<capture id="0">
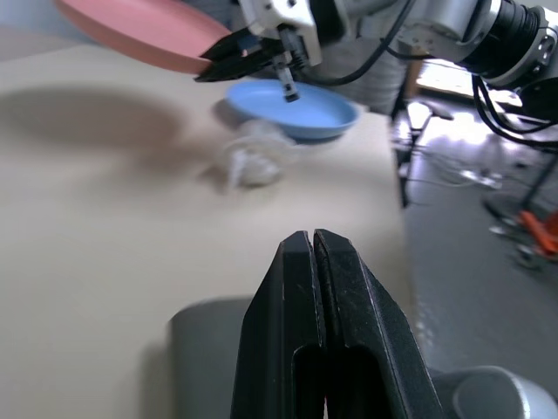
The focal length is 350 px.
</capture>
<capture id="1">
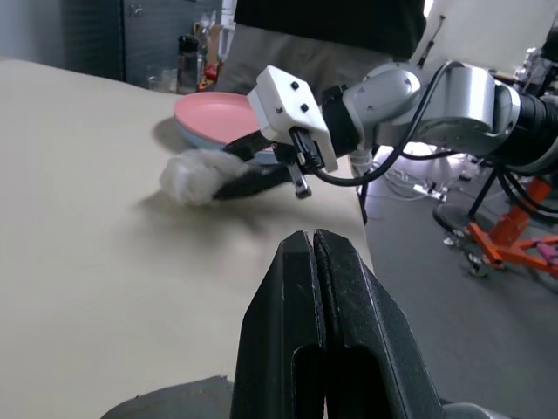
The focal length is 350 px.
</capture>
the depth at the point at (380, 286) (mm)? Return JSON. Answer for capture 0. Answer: {"estimate_mm": 72}
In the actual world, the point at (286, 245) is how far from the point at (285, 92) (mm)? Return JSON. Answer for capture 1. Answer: {"estimate_mm": 185}
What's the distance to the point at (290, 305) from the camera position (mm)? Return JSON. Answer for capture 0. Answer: {"estimate_mm": 63}
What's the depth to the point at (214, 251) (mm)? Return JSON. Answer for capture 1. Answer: {"estimate_mm": 269}
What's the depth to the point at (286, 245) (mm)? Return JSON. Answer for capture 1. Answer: {"estimate_mm": 82}
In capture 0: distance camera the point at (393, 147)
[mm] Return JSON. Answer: {"estimate_mm": 480}
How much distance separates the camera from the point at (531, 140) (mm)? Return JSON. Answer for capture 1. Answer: {"estimate_mm": 290}
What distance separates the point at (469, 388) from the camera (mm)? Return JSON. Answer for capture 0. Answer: {"estimate_mm": 321}
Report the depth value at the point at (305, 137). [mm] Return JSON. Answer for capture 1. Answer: {"estimate_mm": 247}
